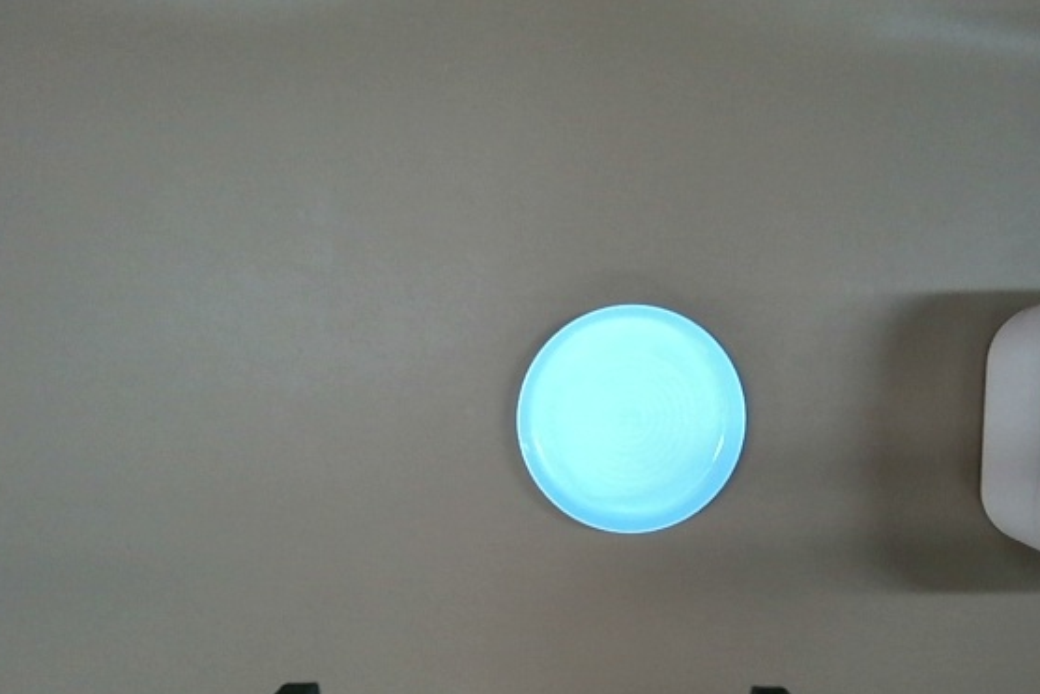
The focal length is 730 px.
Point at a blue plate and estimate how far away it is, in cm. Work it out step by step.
Location: (631, 412)
Endpoints: (517, 419), (745, 419)
Size in pixels = 745 - 517 = 228 px
Real size ≈ 18.7 cm
Distance = focal length × real size / size in pixels = 730 × 18.7 / 228 = 59.9 cm
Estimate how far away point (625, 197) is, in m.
0.587
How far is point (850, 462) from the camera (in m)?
0.615
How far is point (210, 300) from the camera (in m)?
0.587
